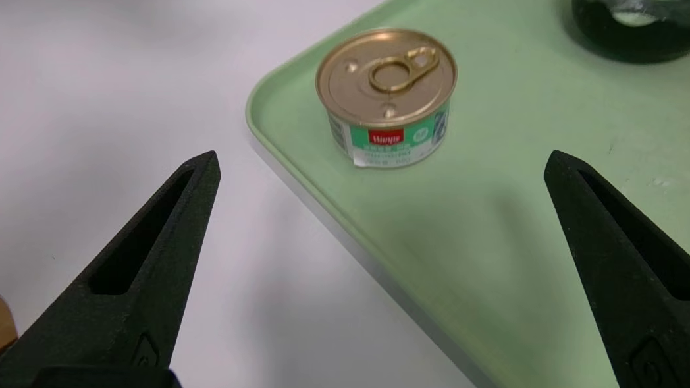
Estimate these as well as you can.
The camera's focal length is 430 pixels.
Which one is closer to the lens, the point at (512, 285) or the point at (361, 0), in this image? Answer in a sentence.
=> Looking at the point at (512, 285) and the point at (361, 0), the camera sits closer to the point at (512, 285).
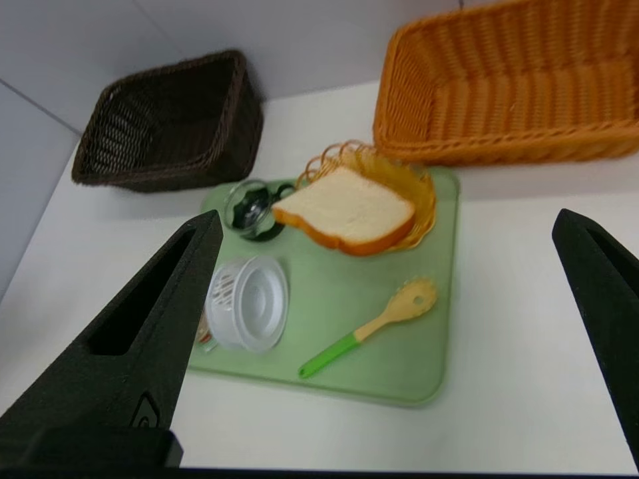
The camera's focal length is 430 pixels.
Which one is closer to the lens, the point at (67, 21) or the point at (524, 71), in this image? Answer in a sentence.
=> Looking at the point at (67, 21) and the point at (524, 71), the camera sits closer to the point at (524, 71).
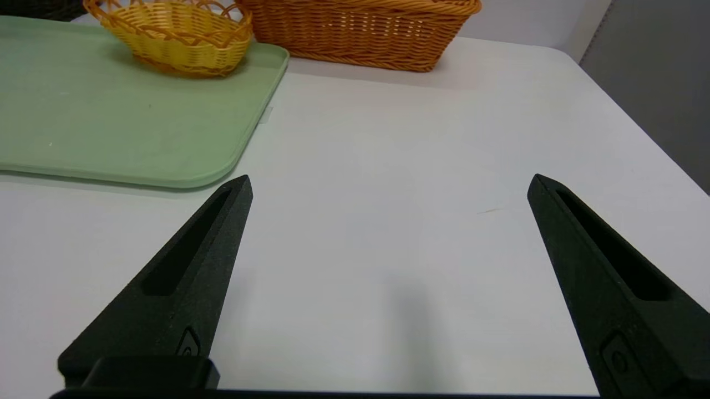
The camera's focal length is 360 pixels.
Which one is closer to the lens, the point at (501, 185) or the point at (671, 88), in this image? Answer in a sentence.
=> Looking at the point at (501, 185) and the point at (671, 88), the camera sits closer to the point at (501, 185).
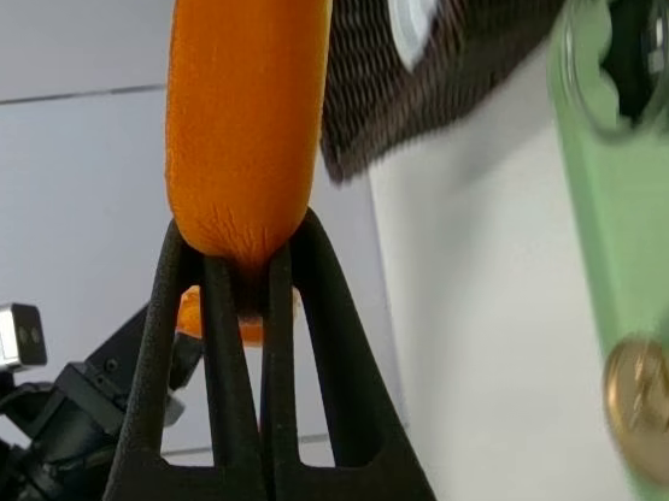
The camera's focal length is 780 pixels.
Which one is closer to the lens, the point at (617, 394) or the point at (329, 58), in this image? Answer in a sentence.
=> Looking at the point at (617, 394) and the point at (329, 58), the camera sits closer to the point at (617, 394).
